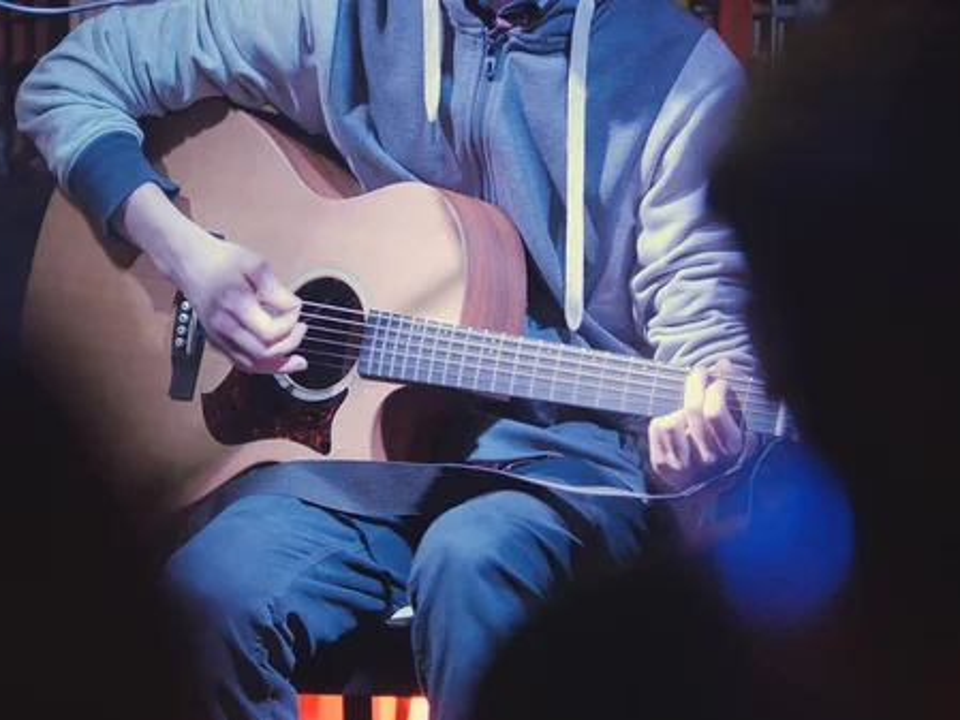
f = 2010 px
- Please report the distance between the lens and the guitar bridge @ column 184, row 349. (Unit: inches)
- 89.5 in.
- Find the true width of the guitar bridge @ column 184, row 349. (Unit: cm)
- 3.6 cm.
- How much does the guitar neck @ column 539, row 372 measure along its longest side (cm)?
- 45.6 cm.
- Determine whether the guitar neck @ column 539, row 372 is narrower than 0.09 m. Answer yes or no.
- Yes.
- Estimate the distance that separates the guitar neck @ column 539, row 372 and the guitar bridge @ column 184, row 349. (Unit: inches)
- 16.3 in.
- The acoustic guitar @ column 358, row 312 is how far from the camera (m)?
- 2.213 m.
